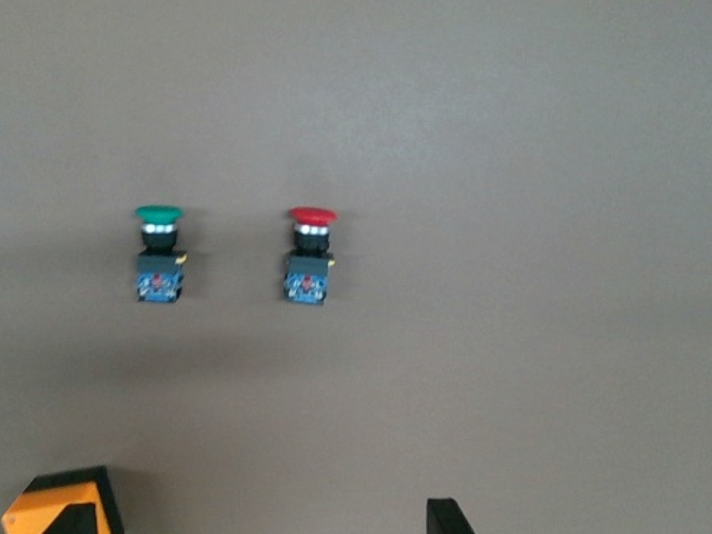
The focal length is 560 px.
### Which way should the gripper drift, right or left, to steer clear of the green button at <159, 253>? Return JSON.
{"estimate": "right"}

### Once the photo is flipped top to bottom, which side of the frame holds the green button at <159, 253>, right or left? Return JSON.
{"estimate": "left"}

